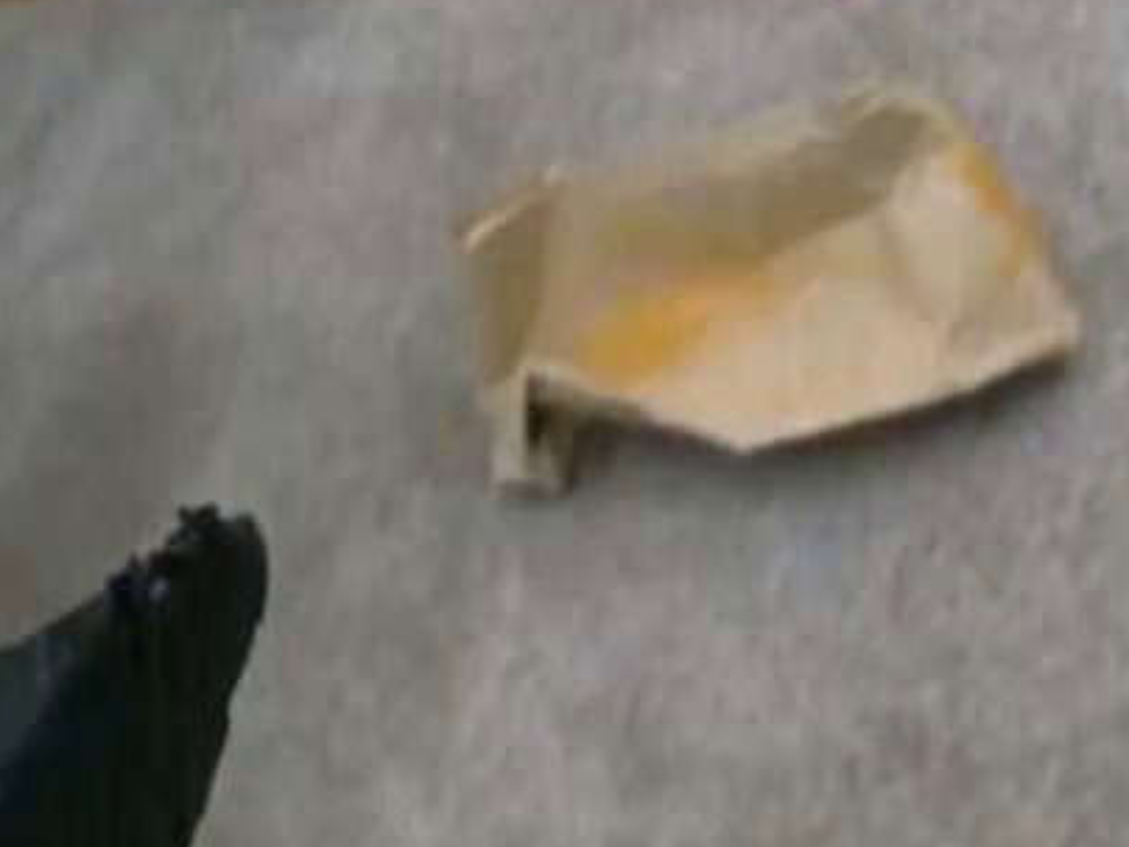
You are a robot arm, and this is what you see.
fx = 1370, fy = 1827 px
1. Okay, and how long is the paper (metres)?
0.162 m.
